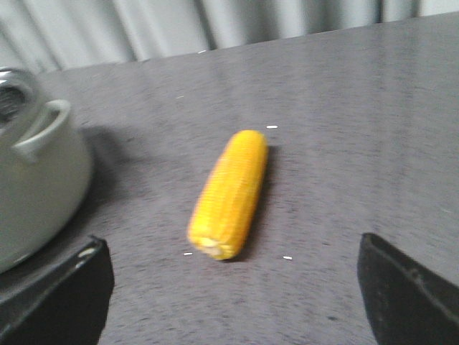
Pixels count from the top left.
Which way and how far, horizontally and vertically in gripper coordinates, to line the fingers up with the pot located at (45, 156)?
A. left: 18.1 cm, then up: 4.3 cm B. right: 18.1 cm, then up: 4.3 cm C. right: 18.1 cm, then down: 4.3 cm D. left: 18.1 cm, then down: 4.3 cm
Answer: D
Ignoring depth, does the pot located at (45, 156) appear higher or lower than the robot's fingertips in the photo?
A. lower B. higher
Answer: B
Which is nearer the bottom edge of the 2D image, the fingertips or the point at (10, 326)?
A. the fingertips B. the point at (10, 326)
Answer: B
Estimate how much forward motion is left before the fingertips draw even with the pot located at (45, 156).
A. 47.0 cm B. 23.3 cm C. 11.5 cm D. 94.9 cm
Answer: B
